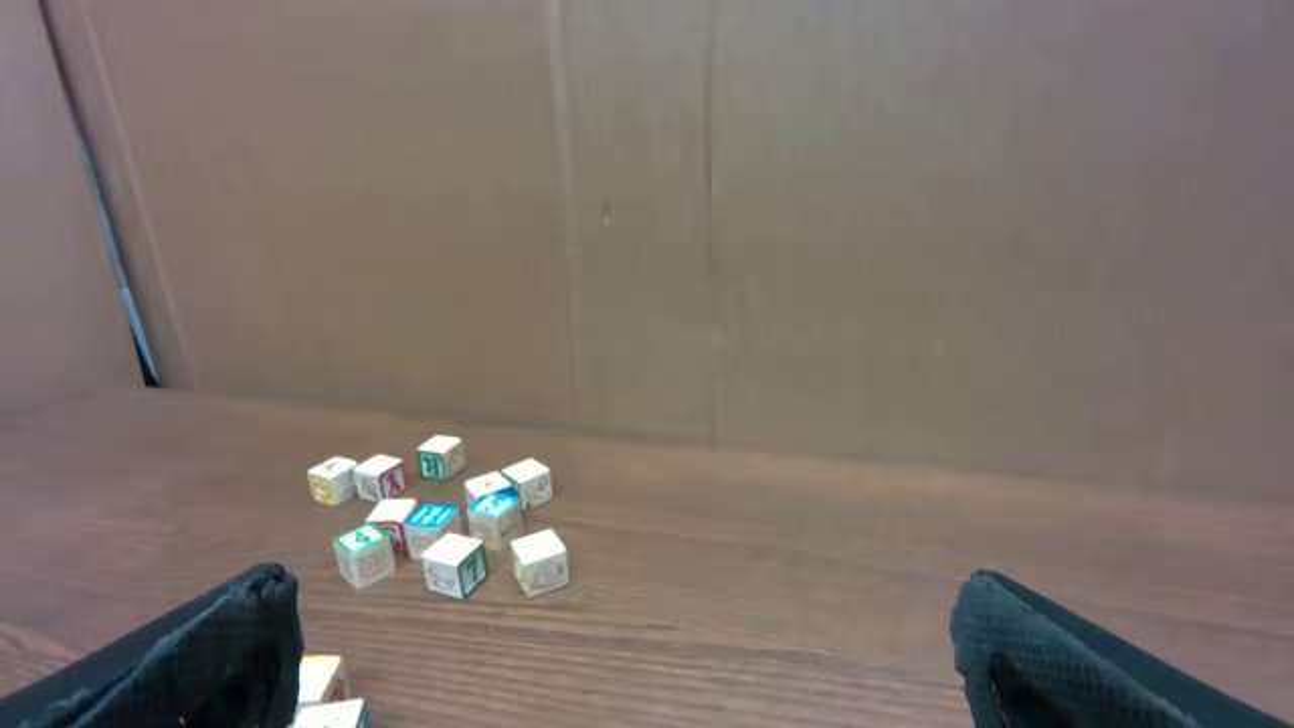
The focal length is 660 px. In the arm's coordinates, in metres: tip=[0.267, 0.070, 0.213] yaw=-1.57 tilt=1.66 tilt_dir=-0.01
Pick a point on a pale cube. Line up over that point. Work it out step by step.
Pale cube: at (366, 555)
Where the gripper would land: below the image
Offset right in the image ≈ -0.206 m
Offset up in the image ≈ 0.310 m
Image right, in the arm's axes = (cos(yaw), sin(yaw)) = (cos(-1.57), sin(-1.57)) = (0.001, -1.000)
Image up, in the arm's axes = (-sin(yaw), cos(yaw)) = (1.000, 0.001)
Move = offset right × image right + offset up × image up = -0.206 × (0.001, -1.000) + 0.310 × (1.000, 0.001) = (0.310, 0.206) m
Target = tip + move = (0.267, 0.070) + (0.310, 0.206) = (0.577, 0.276) m
Length of the move = √(0.310² + 0.206²) = 0.372 m
Lined up before the move (within 0.02 m)? 0.372 ≥ 0.02, so no
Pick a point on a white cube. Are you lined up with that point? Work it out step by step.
White cube: at (455, 565)
Where the gripper would land: below the image
Offset right in the image ≈ -0.136 m
Offset up in the image ≈ 0.287 m
Image right, in the arm's axes = (cos(yaw), sin(yaw)) = (cos(-1.57), sin(-1.57)) = (0.001, -1.000)
Image up, in the arm's axes = (-sin(yaw), cos(yaw)) = (1.000, 0.001)
Move = offset right × image right + offset up × image up = -0.136 × (0.001, -1.000) + 0.287 × (1.000, 0.001) = (0.287, 0.136) m
Target = tip + move = (0.267, 0.070) + (0.287, 0.136) = (0.554, 0.206) m
Length of the move = √(0.287² + 0.136²) = 0.318 m
Lined up (within 0.02 m)? 0.318 ≥ 0.02, so no
